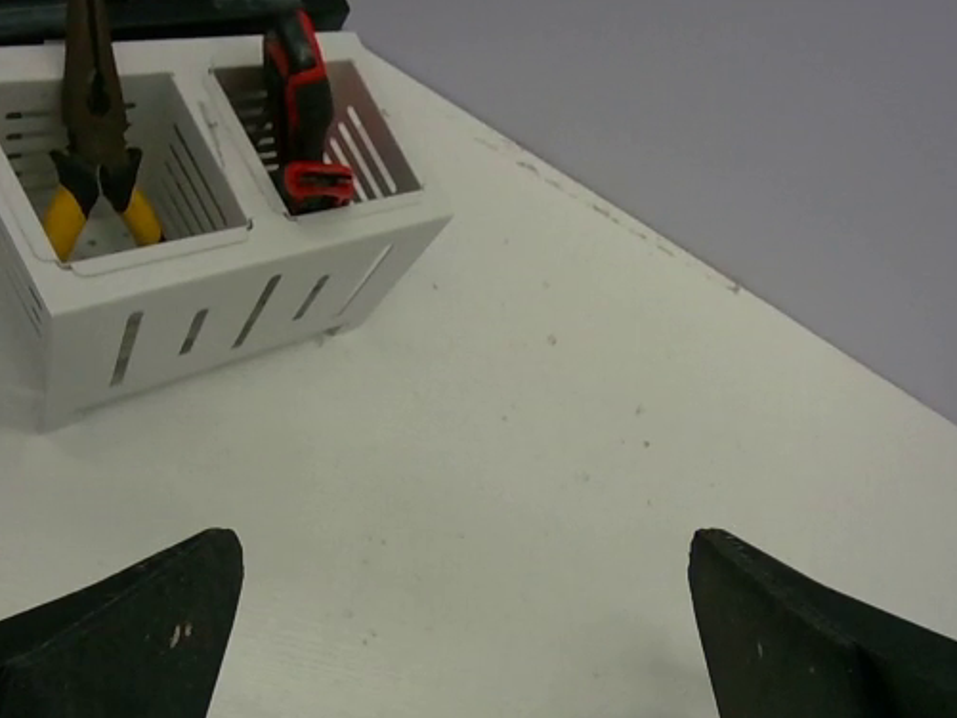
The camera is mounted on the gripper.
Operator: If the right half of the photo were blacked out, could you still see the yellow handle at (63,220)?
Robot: yes
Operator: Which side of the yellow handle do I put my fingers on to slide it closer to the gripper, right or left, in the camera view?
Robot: left
